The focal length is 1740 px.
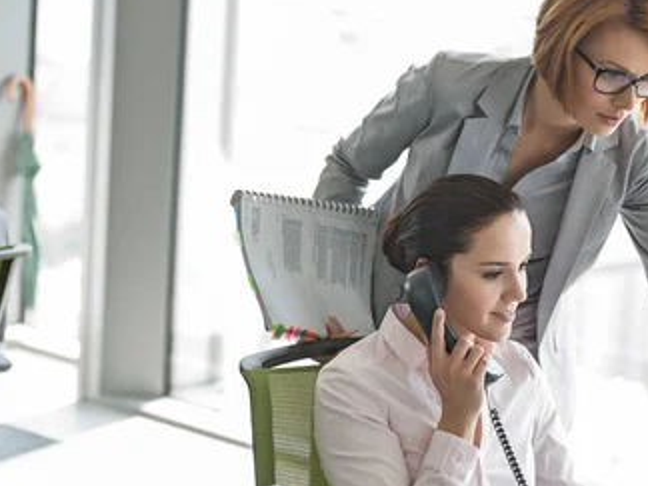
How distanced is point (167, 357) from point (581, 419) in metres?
1.66

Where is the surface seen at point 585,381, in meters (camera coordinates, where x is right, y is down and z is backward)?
(0.68, 0.36, -4.56)

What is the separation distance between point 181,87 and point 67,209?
0.85 metres

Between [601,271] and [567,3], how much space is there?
6.00 feet

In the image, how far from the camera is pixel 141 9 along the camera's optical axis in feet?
18.1

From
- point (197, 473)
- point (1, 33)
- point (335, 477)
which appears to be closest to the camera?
point (335, 477)

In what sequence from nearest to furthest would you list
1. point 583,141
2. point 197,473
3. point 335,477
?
point 335,477
point 583,141
point 197,473

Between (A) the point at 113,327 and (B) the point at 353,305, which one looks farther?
(A) the point at 113,327

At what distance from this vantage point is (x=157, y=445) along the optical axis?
17.5 feet

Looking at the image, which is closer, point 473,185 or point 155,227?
point 473,185

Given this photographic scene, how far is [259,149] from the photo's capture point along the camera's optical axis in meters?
5.46

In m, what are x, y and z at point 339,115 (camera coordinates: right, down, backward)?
(0.04, -0.38, -5.17)

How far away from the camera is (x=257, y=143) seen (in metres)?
5.47

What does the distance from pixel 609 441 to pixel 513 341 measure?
5.93 ft

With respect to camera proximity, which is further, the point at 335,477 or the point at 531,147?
the point at 531,147

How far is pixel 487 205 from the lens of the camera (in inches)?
98.6

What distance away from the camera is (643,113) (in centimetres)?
278

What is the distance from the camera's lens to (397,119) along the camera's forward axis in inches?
120

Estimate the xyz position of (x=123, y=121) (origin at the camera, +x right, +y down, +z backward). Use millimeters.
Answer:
(-649, -394, -5605)

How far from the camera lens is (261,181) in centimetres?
548

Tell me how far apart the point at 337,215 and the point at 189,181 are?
2.73m

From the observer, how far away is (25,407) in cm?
560

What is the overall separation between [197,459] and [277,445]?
9.00ft
